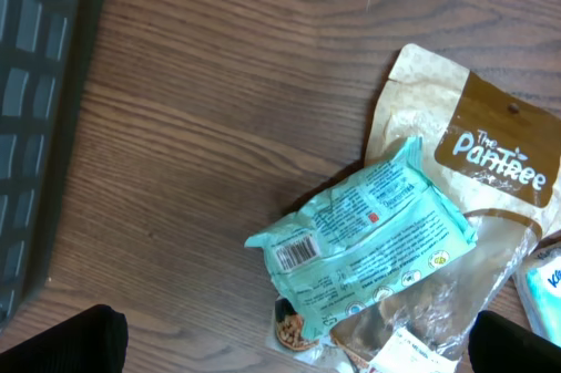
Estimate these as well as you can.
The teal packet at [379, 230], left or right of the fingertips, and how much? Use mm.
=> right: 51 mm
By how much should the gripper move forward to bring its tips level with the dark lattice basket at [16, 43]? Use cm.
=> about 12.9 cm
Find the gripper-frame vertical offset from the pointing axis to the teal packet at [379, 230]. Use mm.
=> down: 38 mm
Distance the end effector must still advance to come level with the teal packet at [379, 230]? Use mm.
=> about 114 mm
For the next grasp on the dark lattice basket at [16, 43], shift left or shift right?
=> left
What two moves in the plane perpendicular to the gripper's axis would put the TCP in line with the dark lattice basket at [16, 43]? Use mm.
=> left: 143 mm, then up: 64 mm
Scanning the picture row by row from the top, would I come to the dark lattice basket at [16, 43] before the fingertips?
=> yes
